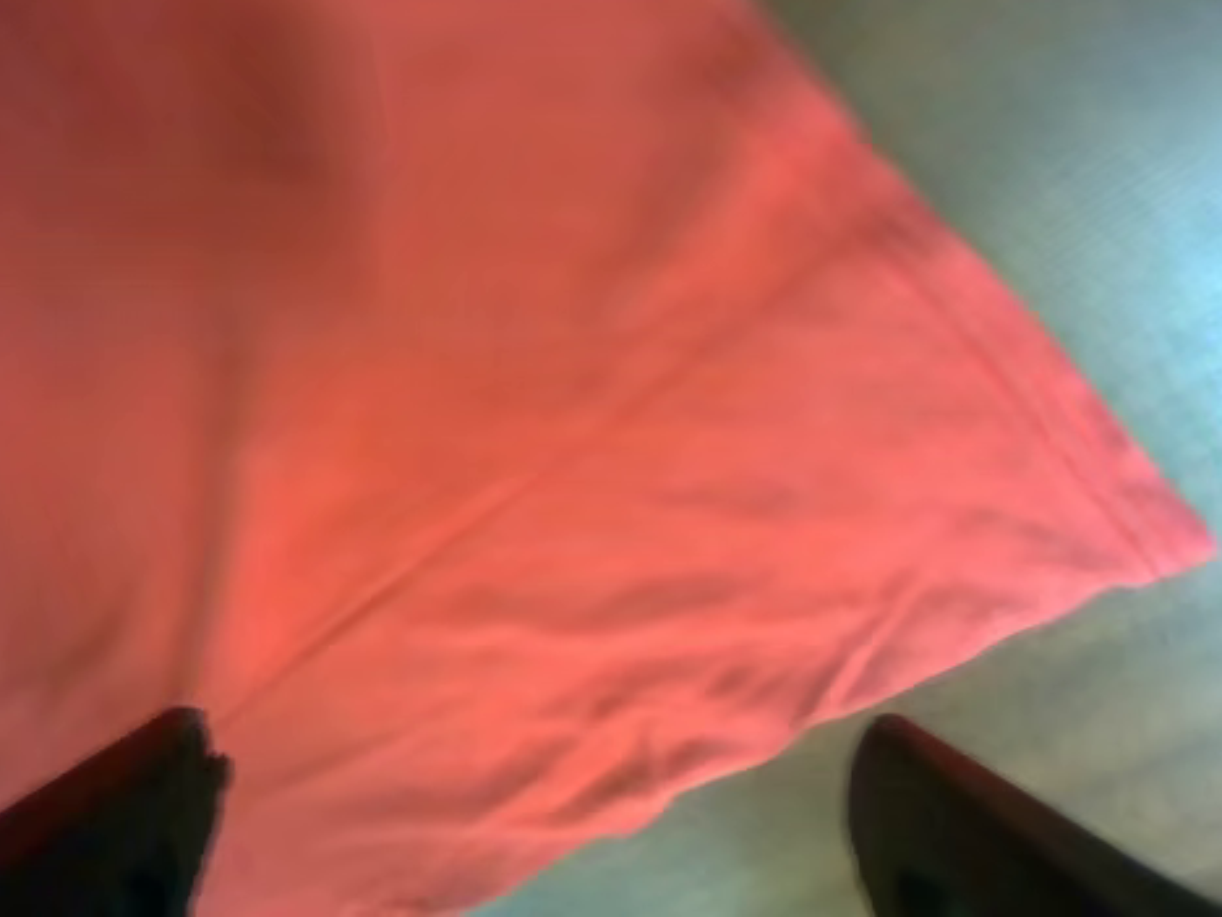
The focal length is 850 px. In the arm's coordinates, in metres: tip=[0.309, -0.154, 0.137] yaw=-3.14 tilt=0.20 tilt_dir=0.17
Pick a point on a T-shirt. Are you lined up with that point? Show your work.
T-shirt: pixel (372, 369)
Going straight down, the gripper lands at: (642, 334)
Error right in the image ≈ -0.077 m
Error up in the image ≈ -0.017 m
Image right, in the arm's axes = (cos(yaw), sin(yaw)) = (cos(-3.14), sin(-3.14)) = (-1.000, -0.002)
Image up, in the arm's axes = (-sin(yaw), cos(yaw)) = (0.002, -1.000)
Move = error right × image right + error up × image up = -0.077 × (-1.000, -0.002) + (-0.017) × (0.002, -1.000) = (0.077, 0.017) m
Goal = tip + move = (0.309, -0.154) + (0.077, 0.017) = (0.386, -0.137) m
Distance to move = √(0.077² + 0.017²) = 0.079 m
Lined up (within 0.02 m)? 0.079 ≥ 0.02, so no
